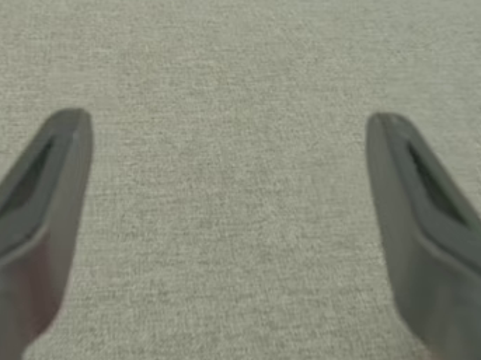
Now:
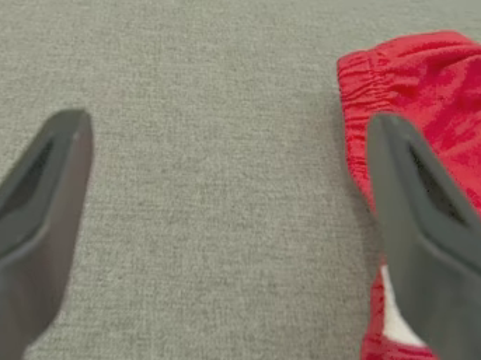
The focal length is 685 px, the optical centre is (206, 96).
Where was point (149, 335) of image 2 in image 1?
out of view
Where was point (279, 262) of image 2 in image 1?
[171, 270]
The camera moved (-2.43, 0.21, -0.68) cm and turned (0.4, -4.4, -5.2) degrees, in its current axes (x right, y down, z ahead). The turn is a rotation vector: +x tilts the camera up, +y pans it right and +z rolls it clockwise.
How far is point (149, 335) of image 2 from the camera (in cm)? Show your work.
Match in image 1: out of view, so can't triangulate
Estimated depth ~ 20.6 cm
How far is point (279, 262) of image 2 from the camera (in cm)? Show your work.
Match in image 1: (171, 270)
Lens distortion: small
With the camera's turn undone = (171, 270) rotated by (-0.4, 4.4, 5.2) degrees = (208, 273)
Disparity in x = 208 - 279 = -71 px
Pixels from centre = 208 - 206 = 2 px
Depth = (focal length * move right - pixels from centre * move ahead) / disparity = (685 * (-2.43) - 2 * (-0.68)) / (-71) = (-1664.55 - (-1.36)) / (-71) = -1663.19 / (-71) = 23.4 cm
